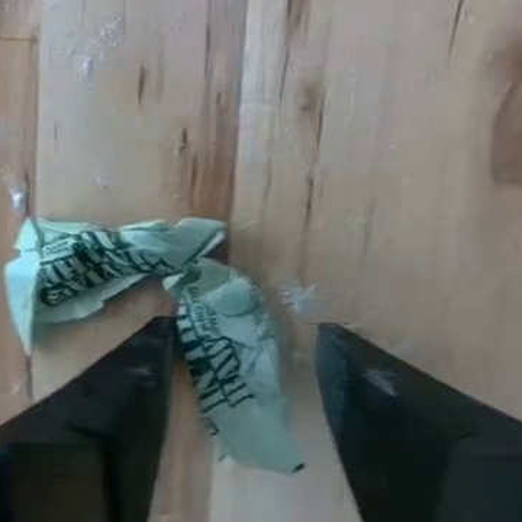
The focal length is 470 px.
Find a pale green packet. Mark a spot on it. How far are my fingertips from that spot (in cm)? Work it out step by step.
Where the fingertips would meet: pixel (251, 347), depth ≈ 11.0 cm
Pale green packet: pixel (228, 335), depth ≈ 8.3 cm
Forward = object depth - fingertip depth = 8.3 - 11.0 = -2.7 cm
Right of the fingertips ≈ -0.7 cm
Down from the fingertips ≈ -0.7 cm
Distance = √(forward² + right² + down²) = √((-2.7)² + (-0.7)² + (-0.7)²) = 2.9 cm
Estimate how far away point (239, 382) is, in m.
0.083
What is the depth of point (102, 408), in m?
0.065
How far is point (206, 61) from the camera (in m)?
0.086
